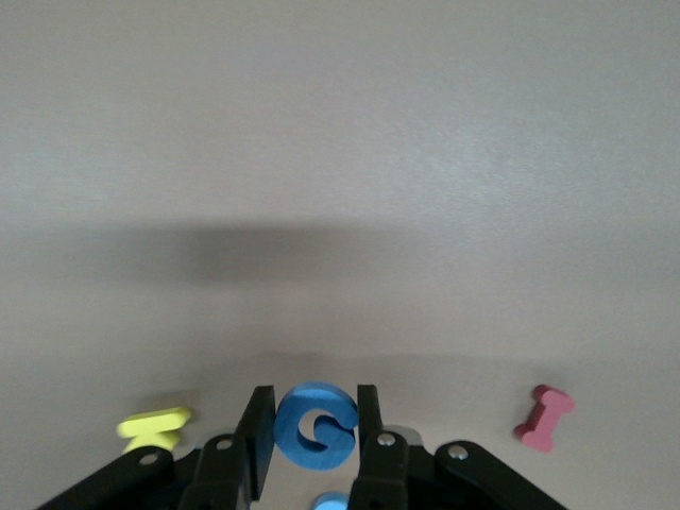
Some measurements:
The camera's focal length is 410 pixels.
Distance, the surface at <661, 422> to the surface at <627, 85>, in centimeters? approx. 16.7 cm
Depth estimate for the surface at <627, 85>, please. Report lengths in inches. approx. 7.4 in
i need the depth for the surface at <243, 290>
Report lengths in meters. approx. 0.204 m
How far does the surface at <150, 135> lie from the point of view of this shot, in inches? approx. 7.7 in
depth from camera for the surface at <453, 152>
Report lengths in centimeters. approx. 19.4 cm
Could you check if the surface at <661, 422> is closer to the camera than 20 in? yes
